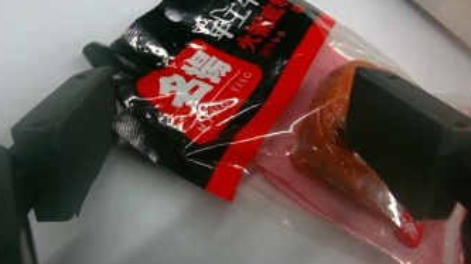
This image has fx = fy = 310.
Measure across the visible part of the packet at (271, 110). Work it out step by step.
Actual size ≈ 13.1 cm
Edges: (144, 15), (458, 250)
Size in pixels = √((458 - 144)² + (250 - 15)²) = 392 px
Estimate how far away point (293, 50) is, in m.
0.12
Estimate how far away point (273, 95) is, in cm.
11.1
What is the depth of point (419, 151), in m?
0.07
